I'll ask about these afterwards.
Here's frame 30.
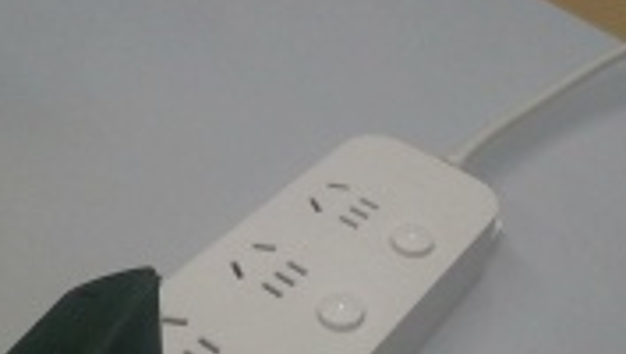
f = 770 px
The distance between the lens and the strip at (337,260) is 25.3 cm.
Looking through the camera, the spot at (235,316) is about 23.2 cm away.
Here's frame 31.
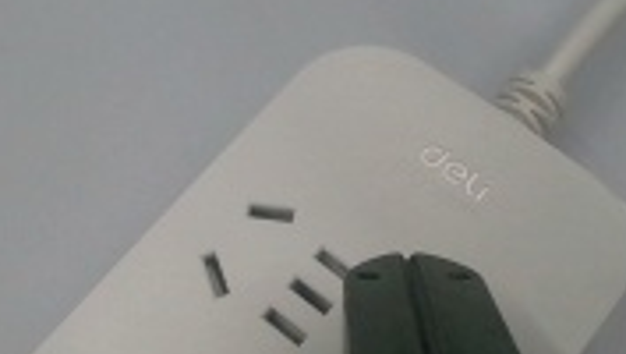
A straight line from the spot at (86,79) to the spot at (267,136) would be 6.3 cm long.
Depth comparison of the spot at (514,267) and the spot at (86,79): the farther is the spot at (86,79).
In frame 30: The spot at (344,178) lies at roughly 28.8 cm from the camera.
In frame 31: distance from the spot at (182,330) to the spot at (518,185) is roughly 6.0 cm
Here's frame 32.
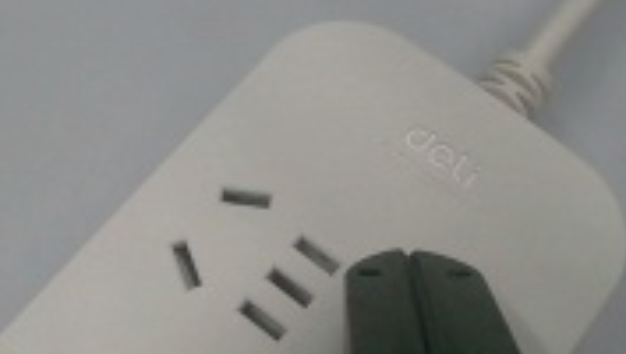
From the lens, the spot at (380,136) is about 12.5 cm away.
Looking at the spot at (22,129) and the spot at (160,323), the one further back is the spot at (22,129).
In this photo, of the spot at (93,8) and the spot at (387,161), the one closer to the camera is the spot at (387,161).
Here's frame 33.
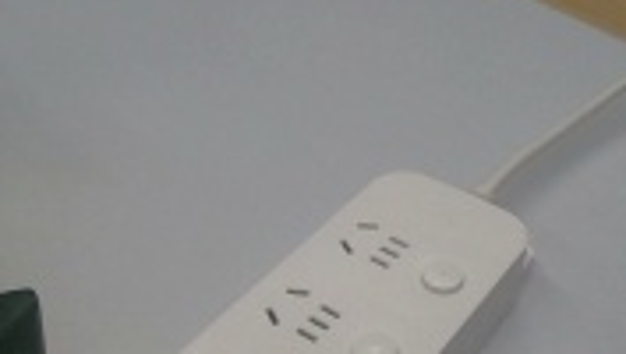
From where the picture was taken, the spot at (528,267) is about 29.0 cm away.
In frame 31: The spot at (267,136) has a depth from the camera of 13.5 cm.
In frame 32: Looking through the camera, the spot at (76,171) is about 15.5 cm away.
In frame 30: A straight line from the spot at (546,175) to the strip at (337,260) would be 14.0 cm long.
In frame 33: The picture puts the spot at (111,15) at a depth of 48.4 cm.
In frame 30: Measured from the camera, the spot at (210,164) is 33.8 cm away.
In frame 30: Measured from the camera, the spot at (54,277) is 28.0 cm away.
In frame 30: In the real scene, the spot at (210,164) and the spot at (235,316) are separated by 11.8 cm, point to point.
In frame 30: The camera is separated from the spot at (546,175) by 35.0 cm.
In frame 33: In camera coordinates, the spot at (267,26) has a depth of 47.4 cm.
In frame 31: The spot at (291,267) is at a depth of 12.4 cm.
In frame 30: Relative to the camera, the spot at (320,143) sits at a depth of 35.6 cm.
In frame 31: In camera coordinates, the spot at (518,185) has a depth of 12.9 cm.
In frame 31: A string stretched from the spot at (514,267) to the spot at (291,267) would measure 3.6 cm.
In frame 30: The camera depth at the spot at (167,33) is 42.1 cm.
